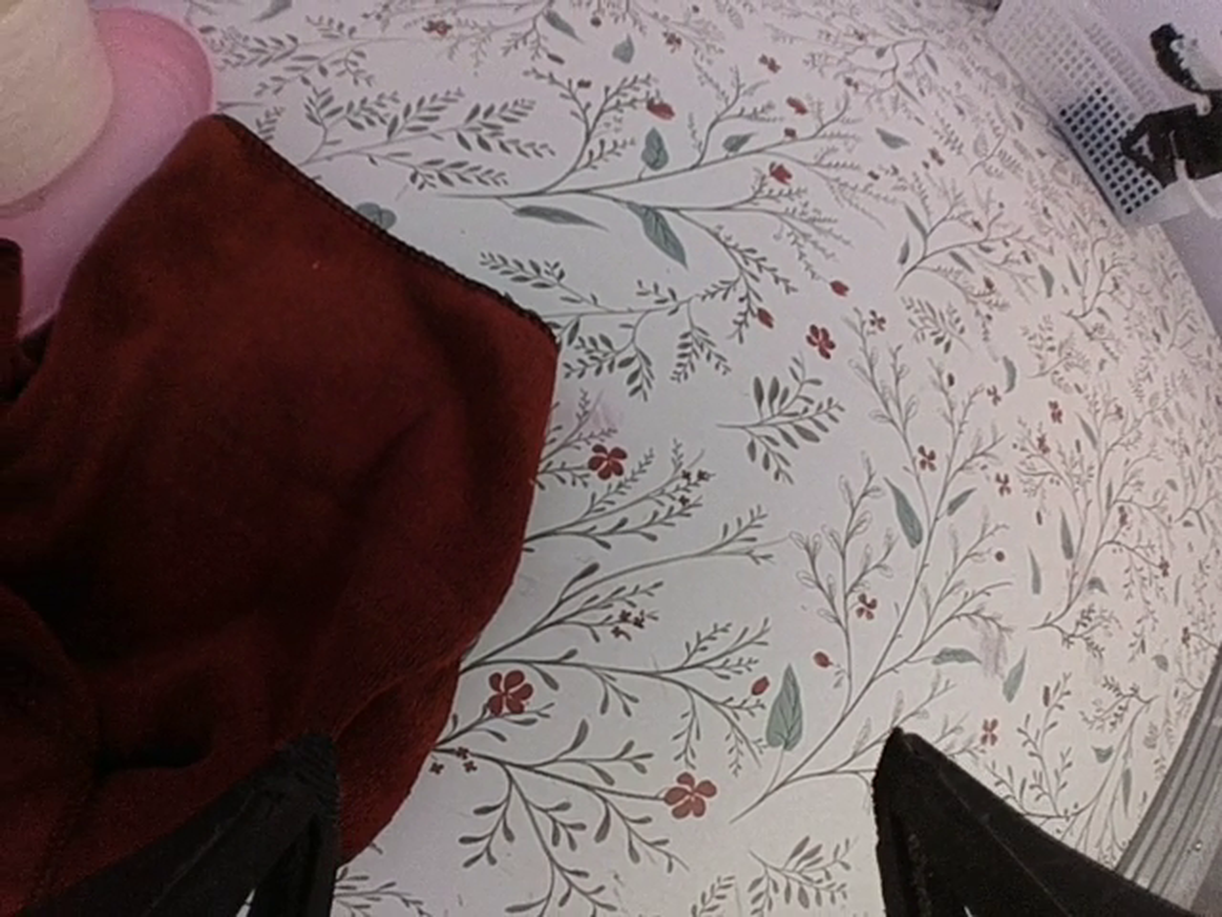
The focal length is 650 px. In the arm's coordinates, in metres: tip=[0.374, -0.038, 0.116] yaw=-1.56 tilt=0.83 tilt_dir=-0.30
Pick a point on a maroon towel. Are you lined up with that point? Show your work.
Maroon towel: pixel (273, 428)
Going straight down, the gripper lands at: (495, 718)
Offset right in the picture ≈ -0.079 m
Offset up in the picture ≈ 0.089 m
Picture right, in the arm's axes = (cos(yaw), sin(yaw)) = (cos(-1.56), sin(-1.56)) = (0.011, -1.000)
Picture up, in the arm's axes = (-sin(yaw), cos(yaw)) = (1.000, 0.011)
Move = offset right × picture right + offset up × picture up = -0.079 × (0.011, -1.000) + 0.089 × (1.000, 0.011) = (0.088, 0.080) m
Goal = tip + move = (0.374, -0.038) + (0.088, 0.080) = (0.462, 0.042) m
Distance to move = √(0.088² + 0.080²) = 0.119 m
Lined up (within 0.02 m)? 0.119 ≥ 0.02, so no
